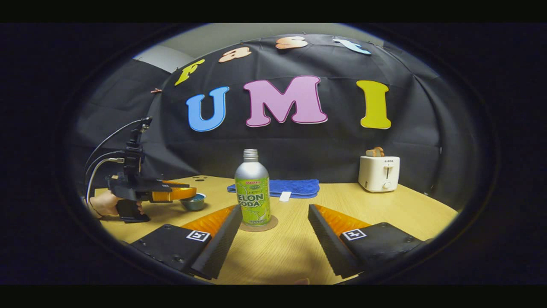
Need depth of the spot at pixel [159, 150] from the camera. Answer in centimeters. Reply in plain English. About 61.8 cm from the camera.
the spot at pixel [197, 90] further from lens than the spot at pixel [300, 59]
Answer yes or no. yes
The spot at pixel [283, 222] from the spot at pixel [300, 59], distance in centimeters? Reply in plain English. Around 72.5 cm, point to point.
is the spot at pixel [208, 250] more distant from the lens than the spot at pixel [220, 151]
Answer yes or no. no
